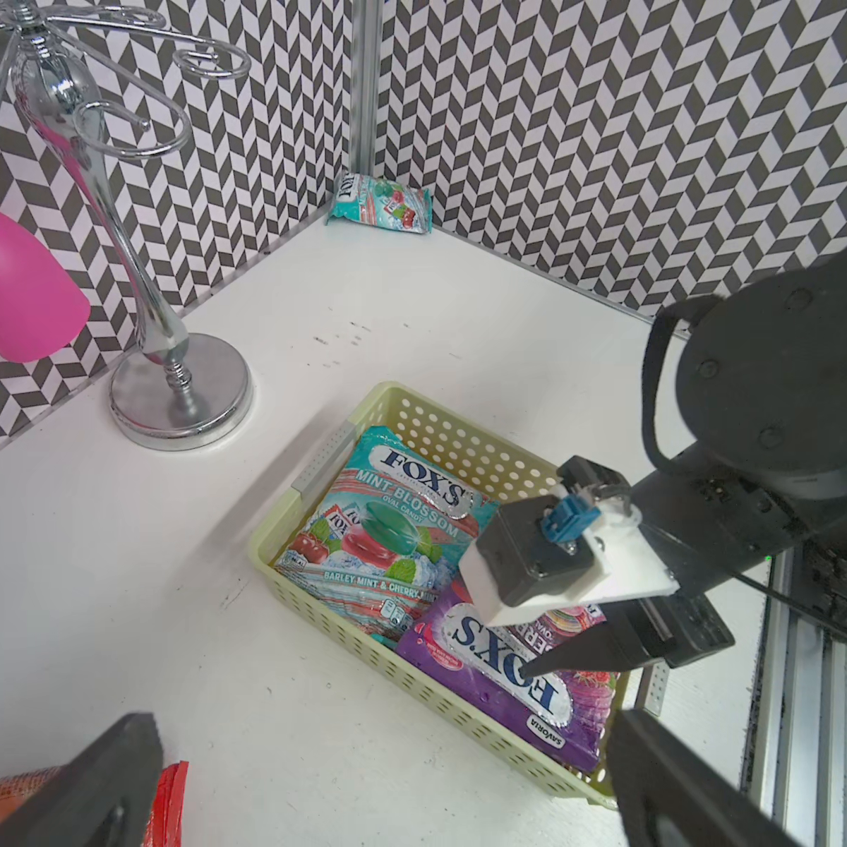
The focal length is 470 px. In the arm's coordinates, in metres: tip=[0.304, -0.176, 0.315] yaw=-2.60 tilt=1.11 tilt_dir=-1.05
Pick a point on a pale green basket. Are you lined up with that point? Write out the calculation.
Pale green basket: at (459, 445)
Where the gripper would land, going straight down: (340, 801)
Error right in the image ≈ 0.106 m
Error up in the image ≈ 0.252 m
Image right, in the arm's axes = (cos(yaw), sin(yaw)) = (cos(-2.60), sin(-2.60)) = (-0.857, -0.516)
Image up, in the arm's axes = (-sin(yaw), cos(yaw)) = (0.516, -0.857)
Move = error right × image right + error up × image up = 0.106 × (-0.857, -0.516) + 0.252 × (0.516, -0.857) = (0.039, -0.271) m
Goal = tip + move = (0.304, -0.176) + (0.039, -0.271) = (0.343, -0.447) m
Length of the move = √(0.039² + (-0.271)²) = 0.274 m
Lined up (within 0.02 m)? 0.274 ≥ 0.02, so no
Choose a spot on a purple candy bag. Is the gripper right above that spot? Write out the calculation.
Purple candy bag: at (553, 710)
Where the gripper would land, going straight down: (340, 801)
Error right in the image ≈ 0.141 m
Error up in the image ≈ 0.045 m
Image right, in the arm's axes = (cos(yaw), sin(yaw)) = (cos(-2.60), sin(-2.60)) = (-0.857, -0.516)
Image up, in the arm's axes = (-sin(yaw), cos(yaw)) = (0.516, -0.857)
Move = error right × image right + error up × image up = 0.141 × (-0.857, -0.516) + 0.045 × (0.516, -0.857) = (-0.098, -0.111) m
Goal = tip + move = (0.304, -0.176) + (-0.098, -0.111) = (0.206, -0.287) m
Length of the move = √((-0.098)² + (-0.111)²) = 0.148 m
Lined up (within 0.02 m)? 0.148 ≥ 0.02, so no
